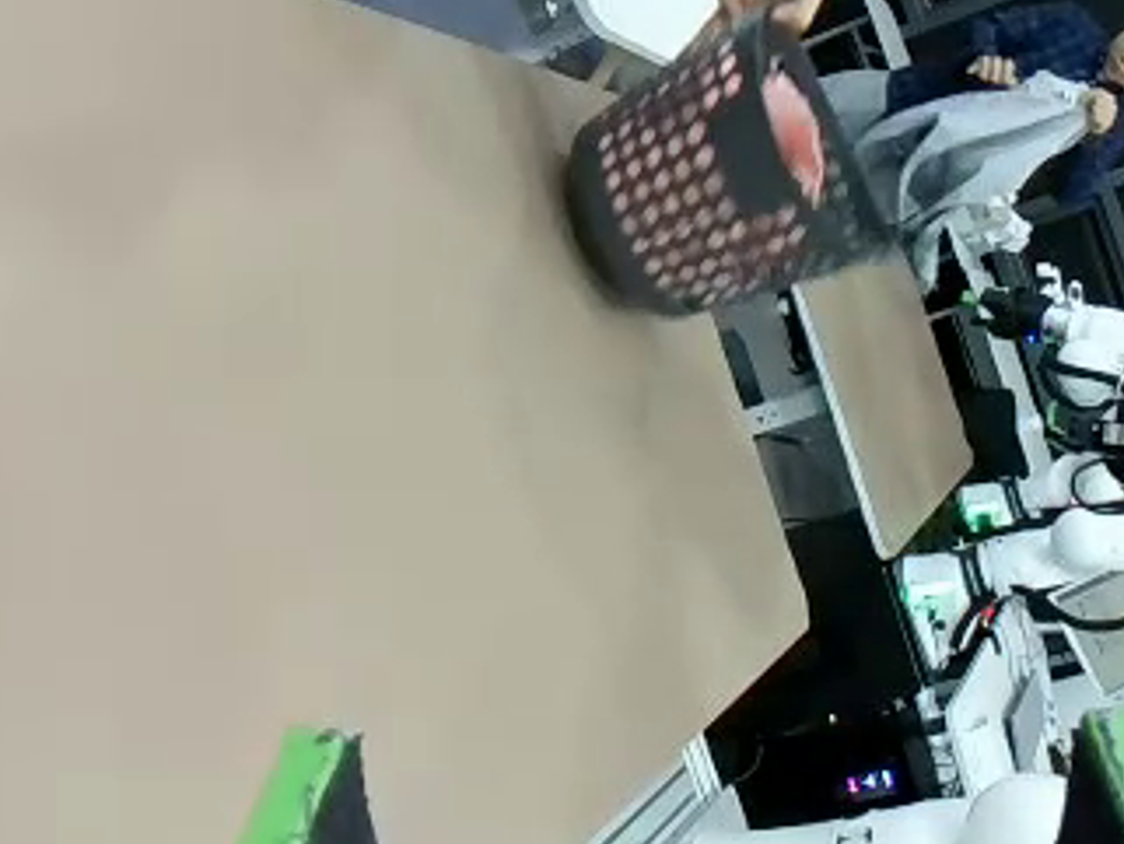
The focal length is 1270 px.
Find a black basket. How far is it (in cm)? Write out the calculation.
Position in the image: (702, 211)
Edges: (657, 75), (762, 292)
Size in the image = √((762 − 657)² + (292 − 75)²) = 241 px
Actual size ≈ 19.7 cm
Depth = focal length × actual size ÷ size in the image = 1270 × 19.7 ÷ 241 = 103.8 cm
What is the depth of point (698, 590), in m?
1.088
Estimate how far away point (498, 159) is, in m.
0.983
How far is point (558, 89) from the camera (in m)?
1.135
